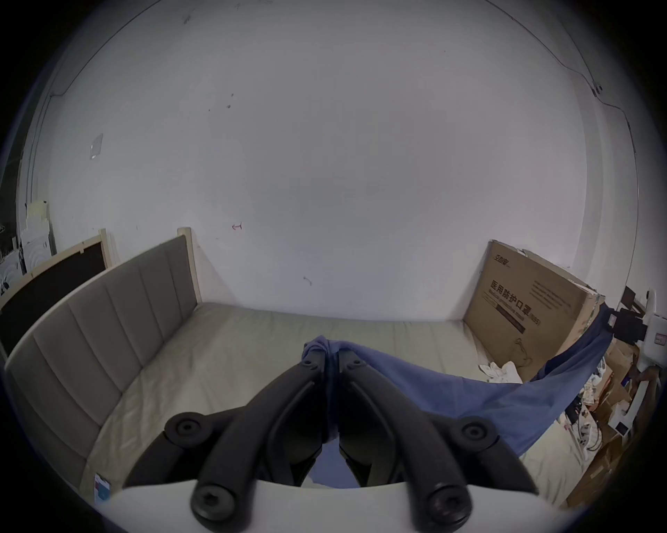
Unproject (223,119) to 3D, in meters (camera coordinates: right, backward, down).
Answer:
(-0.476, -0.608, -0.643)

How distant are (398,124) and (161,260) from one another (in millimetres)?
1101

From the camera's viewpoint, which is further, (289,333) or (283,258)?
(283,258)

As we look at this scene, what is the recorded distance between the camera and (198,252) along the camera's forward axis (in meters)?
0.83

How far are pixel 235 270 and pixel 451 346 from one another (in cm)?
108.9

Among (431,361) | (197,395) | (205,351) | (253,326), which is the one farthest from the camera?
(253,326)

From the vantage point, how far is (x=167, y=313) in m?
0.61

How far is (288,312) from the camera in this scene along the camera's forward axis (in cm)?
94.9

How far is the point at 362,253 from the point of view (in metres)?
0.85

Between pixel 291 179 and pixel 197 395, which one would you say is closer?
pixel 197 395

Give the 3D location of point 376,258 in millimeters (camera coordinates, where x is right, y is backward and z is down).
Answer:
(192, -863, -39)

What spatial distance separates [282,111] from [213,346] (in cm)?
97.4

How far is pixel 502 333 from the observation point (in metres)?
0.68

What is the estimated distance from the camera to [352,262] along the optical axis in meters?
0.87

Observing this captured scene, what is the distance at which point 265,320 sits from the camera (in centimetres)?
84.4

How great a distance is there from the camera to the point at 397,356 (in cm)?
71.2

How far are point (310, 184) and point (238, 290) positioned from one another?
2.003ft

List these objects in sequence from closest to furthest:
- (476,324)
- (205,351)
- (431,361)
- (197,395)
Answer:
(197,395) < (205,351) < (431,361) < (476,324)

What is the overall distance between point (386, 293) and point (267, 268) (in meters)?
0.57

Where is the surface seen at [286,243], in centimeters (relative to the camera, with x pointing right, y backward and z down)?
(-20.5, -83.3, -10.2)

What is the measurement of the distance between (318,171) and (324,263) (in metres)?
0.39

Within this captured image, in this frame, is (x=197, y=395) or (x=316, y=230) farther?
(x=316, y=230)

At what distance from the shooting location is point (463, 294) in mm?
946
